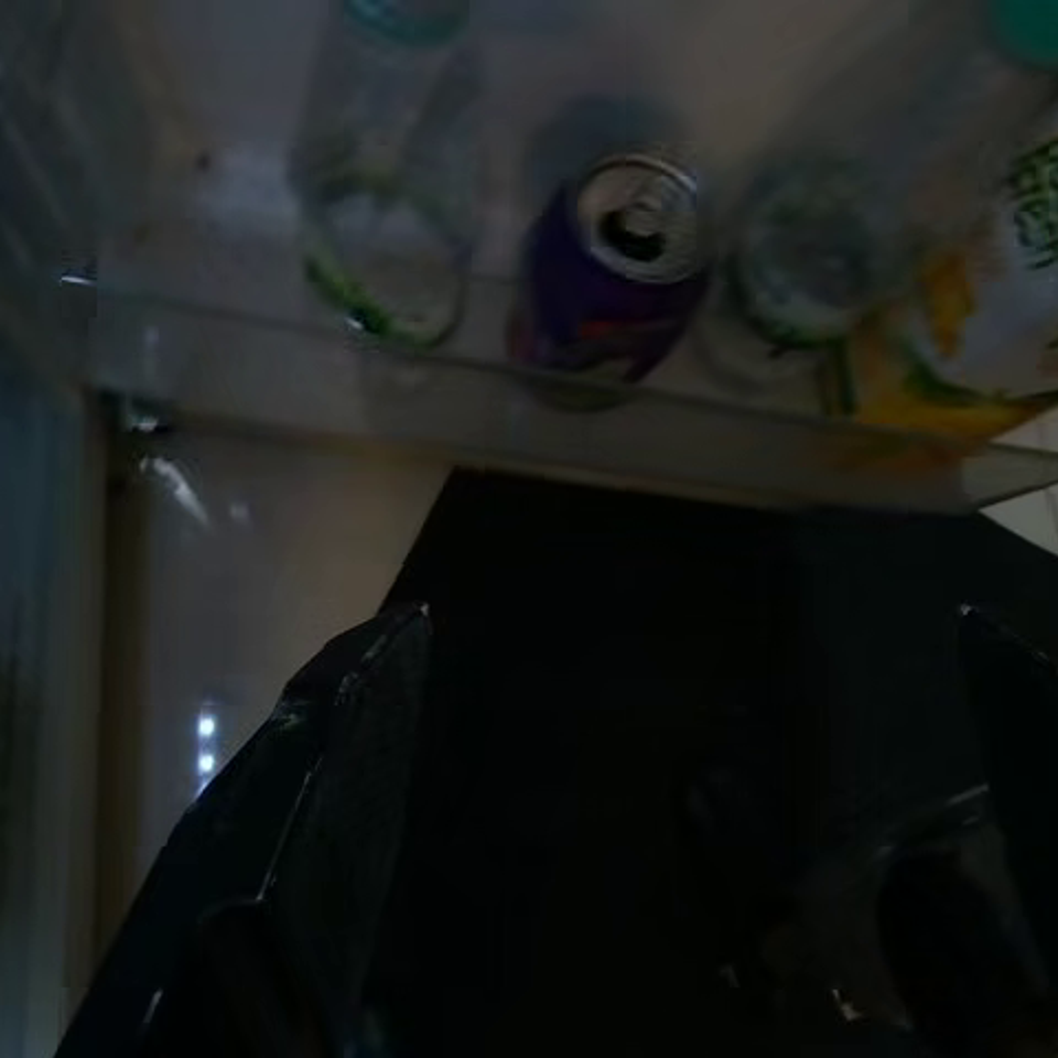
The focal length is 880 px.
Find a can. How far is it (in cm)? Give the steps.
Position in the image: (613, 287)
Edges: (593, 377), (639, 155)
Apparent span = √((639 - 593)² + (377 - 155)²) = 227 px
True span ≈ 8.1 cm
Distance from the camera = focal length × true span / apparent span = 880 × 8.1 / 227 = 31.4 cm
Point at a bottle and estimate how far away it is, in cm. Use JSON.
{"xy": [402, 76], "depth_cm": 25.4}
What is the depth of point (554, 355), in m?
0.335
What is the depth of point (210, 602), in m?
0.615
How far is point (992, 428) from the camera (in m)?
0.351
